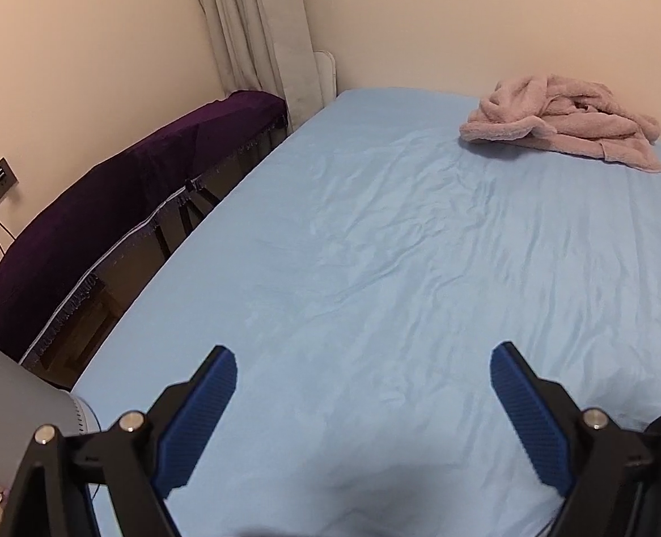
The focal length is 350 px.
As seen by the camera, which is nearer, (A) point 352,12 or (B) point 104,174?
(B) point 104,174

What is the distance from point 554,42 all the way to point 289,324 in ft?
3.397

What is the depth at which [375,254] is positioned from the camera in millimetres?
615

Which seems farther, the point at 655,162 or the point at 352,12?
the point at 352,12

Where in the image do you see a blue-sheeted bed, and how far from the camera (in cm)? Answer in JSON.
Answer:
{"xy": [388, 255], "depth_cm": 60.8}

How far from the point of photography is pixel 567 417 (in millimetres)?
68

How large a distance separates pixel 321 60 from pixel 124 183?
0.801 metres

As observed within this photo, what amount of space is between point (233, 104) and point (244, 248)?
2.140 ft

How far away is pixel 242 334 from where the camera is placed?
1.856 feet

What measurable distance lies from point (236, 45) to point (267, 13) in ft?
0.702

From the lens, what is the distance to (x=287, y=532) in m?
0.352

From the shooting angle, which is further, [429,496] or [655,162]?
[655,162]

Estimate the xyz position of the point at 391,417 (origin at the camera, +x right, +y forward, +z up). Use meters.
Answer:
(0.078, 0.429, -0.198)

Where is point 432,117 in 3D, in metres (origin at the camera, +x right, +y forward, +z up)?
(0.289, 0.913, 0.440)

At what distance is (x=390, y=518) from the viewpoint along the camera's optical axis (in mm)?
344

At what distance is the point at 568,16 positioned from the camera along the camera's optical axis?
2.004ft

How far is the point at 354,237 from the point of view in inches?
25.78

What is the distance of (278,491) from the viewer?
1.283 ft
